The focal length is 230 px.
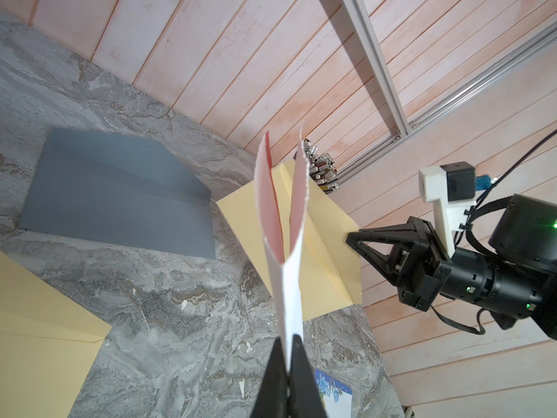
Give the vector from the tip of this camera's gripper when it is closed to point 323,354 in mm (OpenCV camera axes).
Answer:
(87, 224, 371)

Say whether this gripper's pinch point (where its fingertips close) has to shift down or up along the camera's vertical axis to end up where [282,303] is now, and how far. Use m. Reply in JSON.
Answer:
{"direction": "up", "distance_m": 0.023}

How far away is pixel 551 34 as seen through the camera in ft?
1.917

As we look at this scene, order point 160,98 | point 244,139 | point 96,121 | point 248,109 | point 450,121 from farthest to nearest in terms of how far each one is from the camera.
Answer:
point 450,121, point 244,139, point 248,109, point 160,98, point 96,121

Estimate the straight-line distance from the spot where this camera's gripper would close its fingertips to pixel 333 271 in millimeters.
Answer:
196

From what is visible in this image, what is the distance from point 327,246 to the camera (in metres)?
0.281

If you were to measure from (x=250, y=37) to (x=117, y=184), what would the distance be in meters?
0.337

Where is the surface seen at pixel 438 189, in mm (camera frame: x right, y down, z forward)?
(161, -18, 227)

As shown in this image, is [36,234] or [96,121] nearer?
[36,234]

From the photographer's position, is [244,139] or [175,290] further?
[244,139]

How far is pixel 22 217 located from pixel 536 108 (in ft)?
3.428

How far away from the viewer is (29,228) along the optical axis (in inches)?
9.25

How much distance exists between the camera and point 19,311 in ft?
0.668

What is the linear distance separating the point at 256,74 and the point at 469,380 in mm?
890

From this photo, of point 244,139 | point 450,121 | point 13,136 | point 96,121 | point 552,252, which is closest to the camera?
point 552,252

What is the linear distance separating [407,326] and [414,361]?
3.58 inches

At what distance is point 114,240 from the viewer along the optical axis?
0.930 feet

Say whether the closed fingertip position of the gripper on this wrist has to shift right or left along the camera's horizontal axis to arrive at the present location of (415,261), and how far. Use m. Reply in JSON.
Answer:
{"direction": "right", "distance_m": 0.149}

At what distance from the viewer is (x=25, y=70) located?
1.010 feet

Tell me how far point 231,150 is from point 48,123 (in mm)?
322

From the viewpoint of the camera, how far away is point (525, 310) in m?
0.227

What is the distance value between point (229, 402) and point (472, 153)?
0.840 meters

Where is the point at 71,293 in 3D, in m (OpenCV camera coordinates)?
(-0.196, 0.076, 0.233)

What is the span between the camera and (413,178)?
763mm

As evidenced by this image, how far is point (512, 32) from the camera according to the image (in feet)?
1.931

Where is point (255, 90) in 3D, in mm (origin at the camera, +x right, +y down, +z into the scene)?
(-51, -247, 533)

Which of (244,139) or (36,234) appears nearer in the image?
(36,234)
